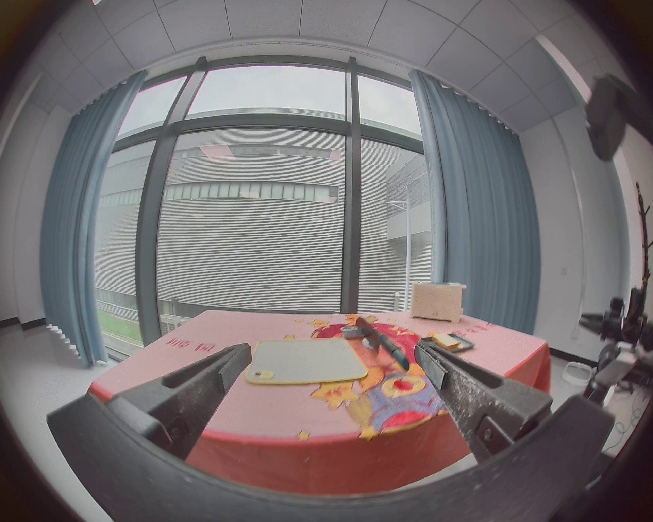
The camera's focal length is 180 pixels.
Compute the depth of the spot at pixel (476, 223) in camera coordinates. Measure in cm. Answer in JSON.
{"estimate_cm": 111.8}
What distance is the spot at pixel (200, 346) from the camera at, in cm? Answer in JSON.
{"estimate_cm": 38.7}
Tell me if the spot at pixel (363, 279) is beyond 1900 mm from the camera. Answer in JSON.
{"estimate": false}
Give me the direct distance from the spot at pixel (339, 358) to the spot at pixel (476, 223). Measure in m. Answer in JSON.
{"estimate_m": 1.435}
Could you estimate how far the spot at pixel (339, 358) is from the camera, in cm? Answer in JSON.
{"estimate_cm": 41.1}
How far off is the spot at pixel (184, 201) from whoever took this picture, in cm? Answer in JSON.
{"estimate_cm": 100.5}
